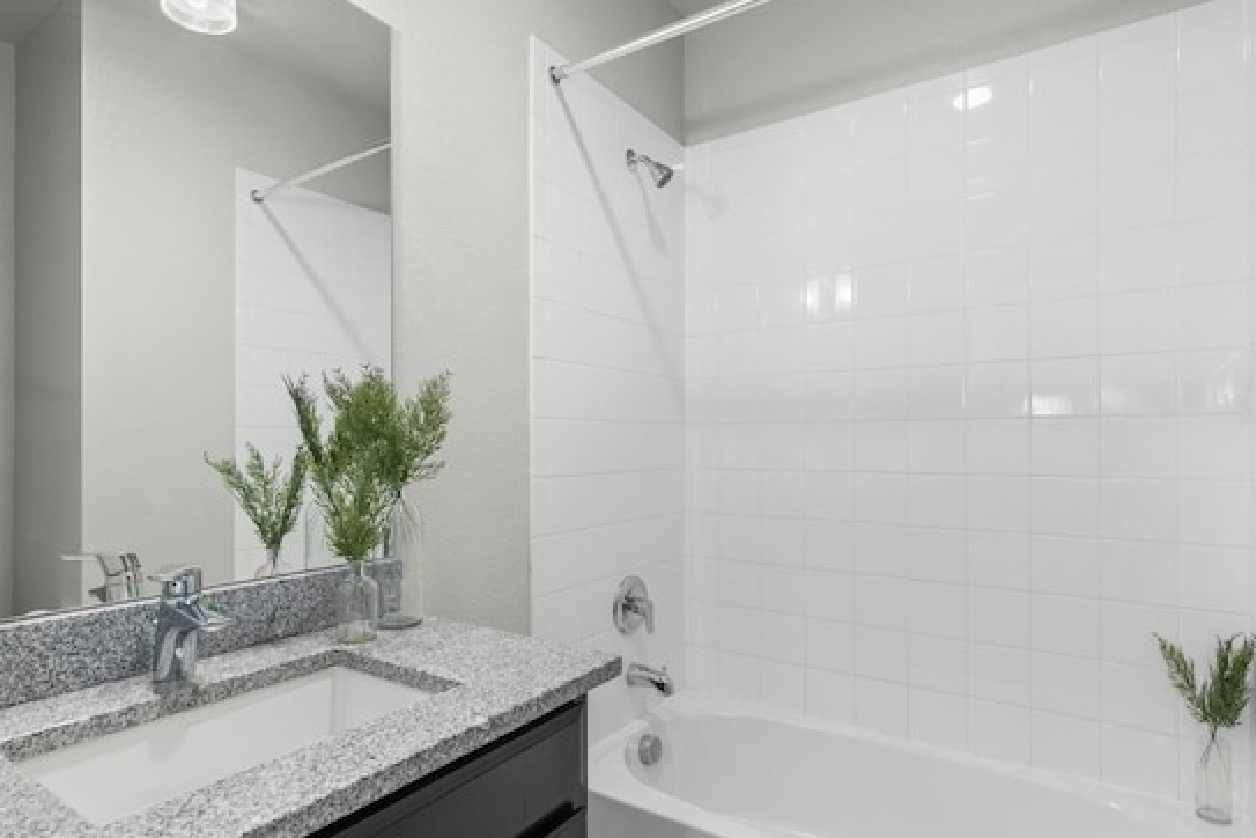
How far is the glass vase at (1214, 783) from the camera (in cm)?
169.6
